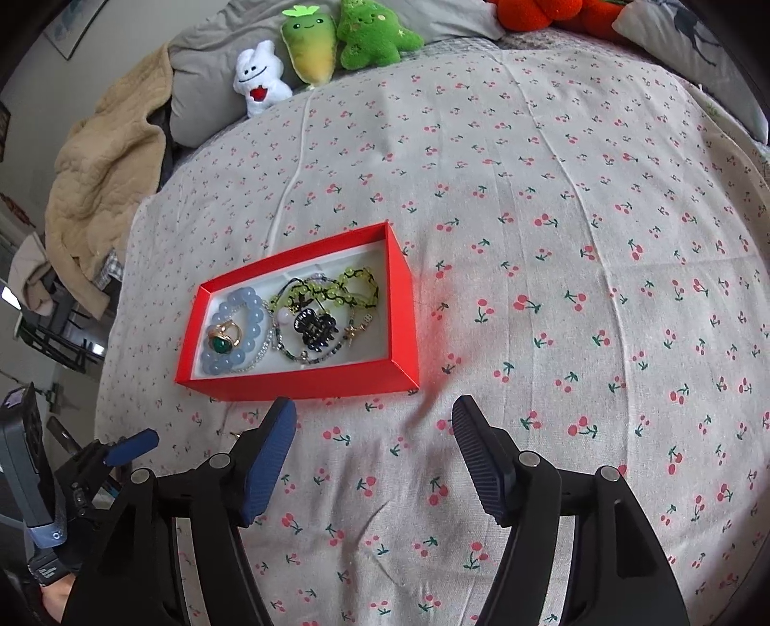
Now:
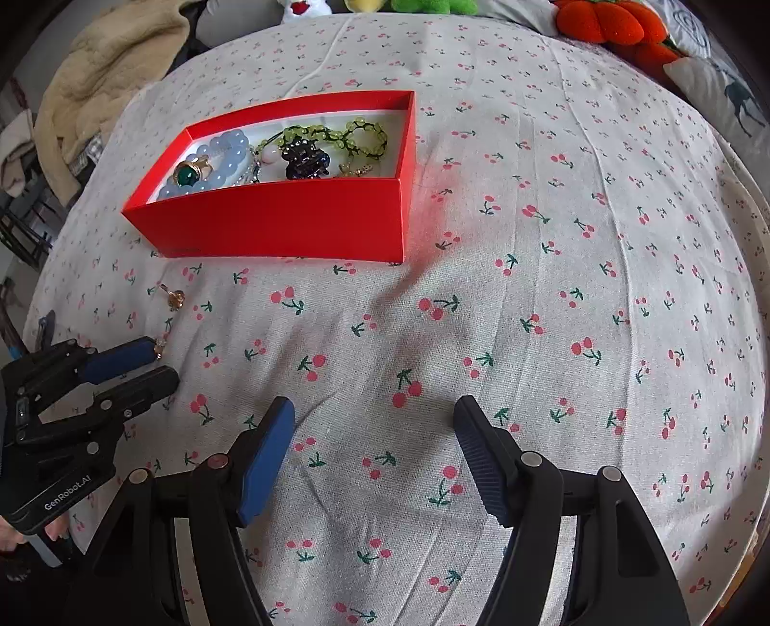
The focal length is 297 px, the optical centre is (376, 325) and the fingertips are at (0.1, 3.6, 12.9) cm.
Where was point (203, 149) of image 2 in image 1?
[224, 306]
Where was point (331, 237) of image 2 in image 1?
[357, 388]
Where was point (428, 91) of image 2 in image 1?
[404, 181]
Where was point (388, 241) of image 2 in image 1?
[401, 383]
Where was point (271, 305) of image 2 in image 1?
[325, 441]
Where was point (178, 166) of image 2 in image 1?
[209, 332]
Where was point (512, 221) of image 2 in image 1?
[505, 323]
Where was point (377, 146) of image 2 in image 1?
[370, 297]
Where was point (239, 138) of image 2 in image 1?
[252, 298]
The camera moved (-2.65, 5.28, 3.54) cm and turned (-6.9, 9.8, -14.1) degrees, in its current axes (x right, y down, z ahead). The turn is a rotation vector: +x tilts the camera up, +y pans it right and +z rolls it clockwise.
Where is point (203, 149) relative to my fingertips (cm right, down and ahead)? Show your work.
Same point in image 1: (224, 306)
Lens distortion: too large to triangulate
Depth by eye ≈ 16.2 cm
Right of the camera ≈ -12.7 cm
Down from the camera ≈ -13.0 cm
From the fingertips = (right, down, depth) - fingertips = (-12.7, -13.0, 16.2) - (0.1, 3.6, 12.9) = (-12.8, -16.6, 3.3) cm
Between the fingers? no
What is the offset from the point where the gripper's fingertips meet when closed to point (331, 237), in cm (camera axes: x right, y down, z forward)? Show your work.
Same point in image 1: (357, 388)
Lens distortion: small
Corrected for the turn = (357, 388) rotated by (6.9, -9.8, 14.1) degrees = (295, 340)
Parallax in y = 340 - 237 = 103 px
Pixels from centre = 340 - 325 = 15 px
Depth = (focal length × move down - pixels from centre × move ahead) / parallax = (297 × 5.28 - 15 × 3.54) / 103 = (1568.16 - 53.1) / 103 = 1515.06 / 103 = 14.7 cm
Right of the camera ≈ -2.3 cm
Down from the camera ≈ -4.6 cm
From the fingertips = (right, down, depth) - fingertips = (-2.3, -4.6, 14.7) - (0.1, 3.6, 12.9) = (-2.4, -8.2, 1.8) cm
Between the fingers? no
